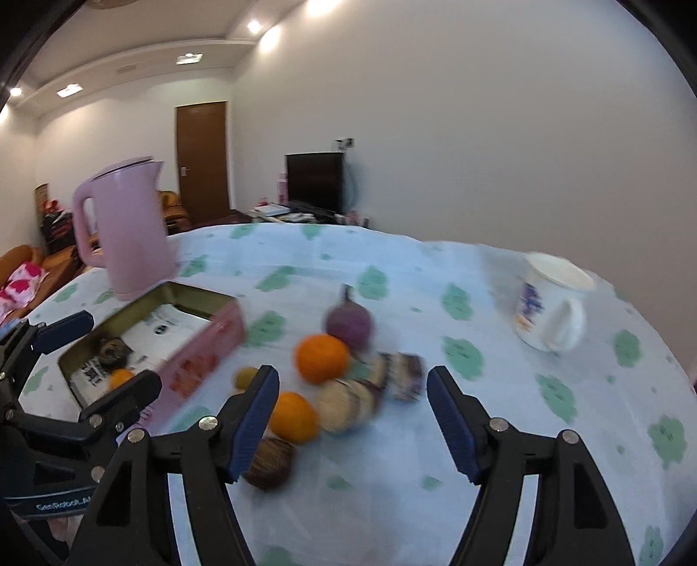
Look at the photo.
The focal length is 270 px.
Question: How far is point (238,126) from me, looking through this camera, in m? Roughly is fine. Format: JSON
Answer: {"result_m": 3.05}

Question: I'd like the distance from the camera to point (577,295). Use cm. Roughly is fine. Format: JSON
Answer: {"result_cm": 21}

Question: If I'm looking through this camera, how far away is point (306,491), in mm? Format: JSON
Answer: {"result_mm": 140}

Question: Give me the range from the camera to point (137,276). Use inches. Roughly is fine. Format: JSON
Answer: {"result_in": 13}

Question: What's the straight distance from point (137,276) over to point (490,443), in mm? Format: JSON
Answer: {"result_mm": 480}

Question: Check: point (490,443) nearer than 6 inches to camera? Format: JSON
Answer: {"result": true}

